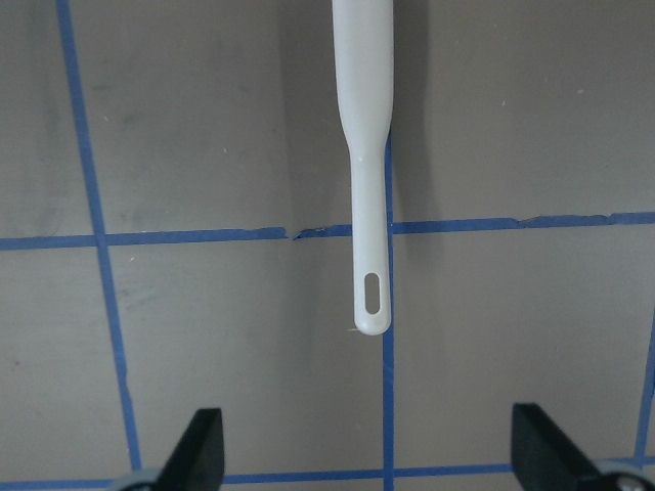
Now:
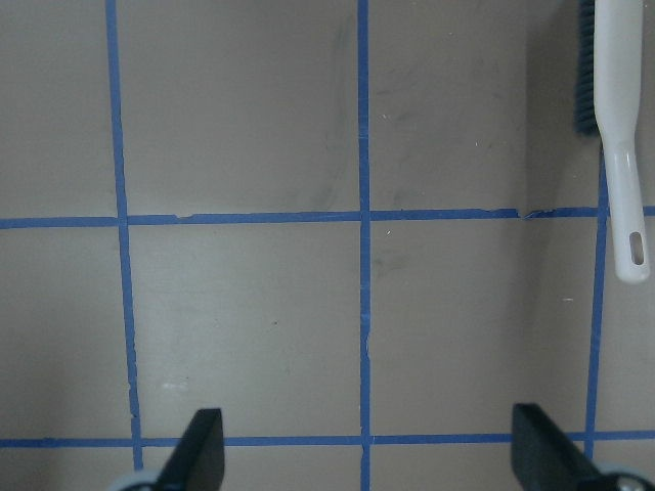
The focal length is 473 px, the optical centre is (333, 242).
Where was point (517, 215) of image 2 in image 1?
[284, 235]
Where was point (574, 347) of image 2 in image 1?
[364, 380]
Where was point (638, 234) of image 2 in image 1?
[374, 276]
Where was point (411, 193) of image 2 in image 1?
[153, 212]
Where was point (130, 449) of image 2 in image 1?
out of view
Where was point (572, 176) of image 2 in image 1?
[347, 186]
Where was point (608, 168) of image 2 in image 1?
[355, 187]
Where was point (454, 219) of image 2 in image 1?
[209, 241]
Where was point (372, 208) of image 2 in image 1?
[108, 230]
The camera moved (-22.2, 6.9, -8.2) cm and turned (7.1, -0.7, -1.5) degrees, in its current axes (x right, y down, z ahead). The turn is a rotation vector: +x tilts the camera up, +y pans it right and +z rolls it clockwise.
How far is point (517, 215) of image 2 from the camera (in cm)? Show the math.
Match in image 1: (284, 235)
Lens distortion: small
Without the rotation = (284, 235) rotated by (-7.1, 0.7, 1.5) degrees = (289, 293)
Disparity in x = 289 − 517 = -228 px
Pixels from centre = 289 − 333 = -44 px
Depth = (focal length × move right − pixels from centre × move ahead) ÷ disparity = (473 × (-22.2) − (-44) × (-8.2)) ÷ (-228) = (-10500.6 − 360.8) ÷ (-228) = -10861.4 ÷ (-228) = 47.6 cm
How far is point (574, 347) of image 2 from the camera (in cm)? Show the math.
Match in image 1: (364, 380)
Lens distortion: small
Without the rotation = (364, 380) rotated by (-7.1, 0.7, 1.5) degrees = (367, 447)
Disparity in x = 367 − 574 = -207 px
Pixels from centre = 367 − 333 = 34 px
Depth = (focal length × move right − pixels from centre × move ahead) ÷ disparity = (473 × (-22.2) − 34 × (-8.2)) ÷ (-207) = (-10500.6 − (-278.8)) ÷ (-207) = -10221.8 ÷ (-207) = 49.4 cm
